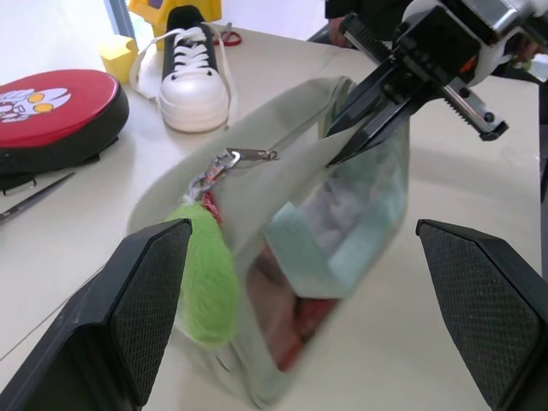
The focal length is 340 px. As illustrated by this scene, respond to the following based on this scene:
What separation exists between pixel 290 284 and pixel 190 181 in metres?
0.081

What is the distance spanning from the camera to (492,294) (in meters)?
0.067

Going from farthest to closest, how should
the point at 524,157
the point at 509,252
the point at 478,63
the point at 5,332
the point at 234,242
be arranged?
the point at 524,157
the point at 5,332
the point at 478,63
the point at 234,242
the point at 509,252

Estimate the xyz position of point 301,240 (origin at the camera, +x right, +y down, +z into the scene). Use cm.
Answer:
(1.5, 1.7, 18.1)

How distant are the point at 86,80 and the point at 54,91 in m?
0.044

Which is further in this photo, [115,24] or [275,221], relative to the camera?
[115,24]

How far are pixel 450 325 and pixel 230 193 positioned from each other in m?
0.110

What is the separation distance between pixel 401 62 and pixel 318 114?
0.188ft

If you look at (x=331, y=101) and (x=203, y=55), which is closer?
(x=331, y=101)

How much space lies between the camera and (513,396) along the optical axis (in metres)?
0.063

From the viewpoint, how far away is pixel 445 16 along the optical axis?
0.577 ft

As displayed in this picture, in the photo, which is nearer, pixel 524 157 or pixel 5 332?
pixel 5 332

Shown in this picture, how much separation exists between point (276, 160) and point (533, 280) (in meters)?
0.138

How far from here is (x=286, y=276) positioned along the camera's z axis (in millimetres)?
188

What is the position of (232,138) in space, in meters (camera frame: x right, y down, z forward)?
(-0.025, -0.041, 0.199)

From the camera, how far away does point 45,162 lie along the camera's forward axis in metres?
0.412

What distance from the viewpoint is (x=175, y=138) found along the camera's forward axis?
49.3 centimetres

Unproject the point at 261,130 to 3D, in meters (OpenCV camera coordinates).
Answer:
(-0.008, -0.047, 0.205)

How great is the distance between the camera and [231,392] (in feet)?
0.788

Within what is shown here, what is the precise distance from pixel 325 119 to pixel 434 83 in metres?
0.065

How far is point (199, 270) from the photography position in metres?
0.120

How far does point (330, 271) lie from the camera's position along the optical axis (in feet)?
0.688

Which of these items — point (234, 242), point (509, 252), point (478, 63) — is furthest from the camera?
point (478, 63)
